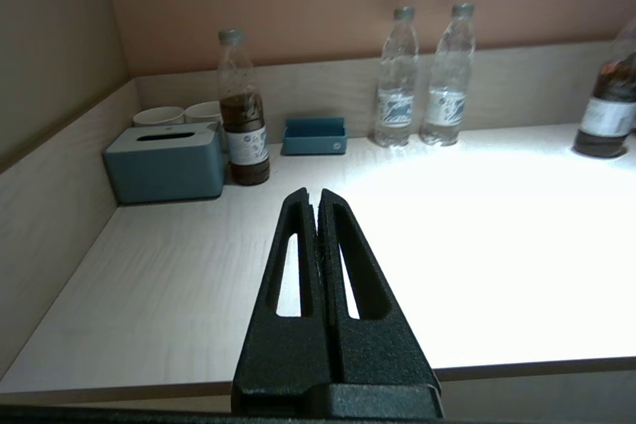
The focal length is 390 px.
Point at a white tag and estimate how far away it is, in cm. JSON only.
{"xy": [609, 115], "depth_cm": 58.5}
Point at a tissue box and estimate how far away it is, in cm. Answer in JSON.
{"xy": [164, 161], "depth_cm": 55.0}
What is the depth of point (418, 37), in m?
0.677
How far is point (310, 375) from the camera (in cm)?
7.3
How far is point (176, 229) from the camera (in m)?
0.525
